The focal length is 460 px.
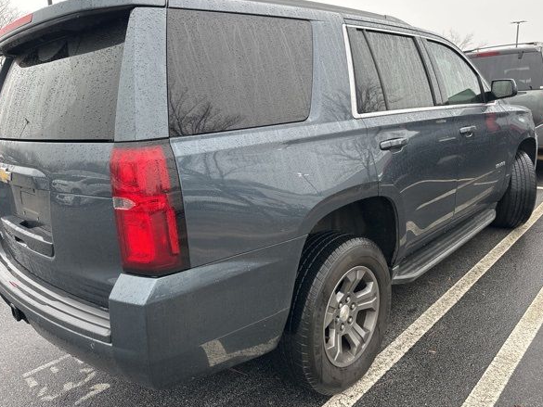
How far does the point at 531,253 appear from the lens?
4.23 metres

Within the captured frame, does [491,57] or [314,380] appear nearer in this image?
[314,380]

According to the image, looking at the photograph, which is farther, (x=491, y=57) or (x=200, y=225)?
(x=491, y=57)

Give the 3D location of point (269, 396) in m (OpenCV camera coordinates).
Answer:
(-0.01, 1.01, 2.42)

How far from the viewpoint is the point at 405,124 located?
2.69 metres

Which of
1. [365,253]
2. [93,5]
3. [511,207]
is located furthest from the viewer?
[511,207]

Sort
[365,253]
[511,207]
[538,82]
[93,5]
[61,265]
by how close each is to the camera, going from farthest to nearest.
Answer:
[538,82], [511,207], [365,253], [61,265], [93,5]

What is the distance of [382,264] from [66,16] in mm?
1895

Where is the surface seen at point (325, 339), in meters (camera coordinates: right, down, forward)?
(0.26, 0.67, 2.26)

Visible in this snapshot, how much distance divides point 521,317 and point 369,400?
1.41 metres

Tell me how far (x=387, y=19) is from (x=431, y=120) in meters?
0.73

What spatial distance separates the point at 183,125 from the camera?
1.69 meters

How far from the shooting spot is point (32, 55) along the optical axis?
2.24 meters

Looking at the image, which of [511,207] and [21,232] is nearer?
[21,232]

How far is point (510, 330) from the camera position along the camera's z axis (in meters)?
2.93

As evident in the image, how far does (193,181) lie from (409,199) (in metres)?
1.52

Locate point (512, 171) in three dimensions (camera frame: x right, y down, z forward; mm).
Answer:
(2358, -308, 4536)

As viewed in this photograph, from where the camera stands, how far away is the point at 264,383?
2530mm

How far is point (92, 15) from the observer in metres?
1.74

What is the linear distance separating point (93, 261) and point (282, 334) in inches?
35.5

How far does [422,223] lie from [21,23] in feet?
7.99

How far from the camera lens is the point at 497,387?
7.80ft

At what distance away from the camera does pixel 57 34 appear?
2.00 meters
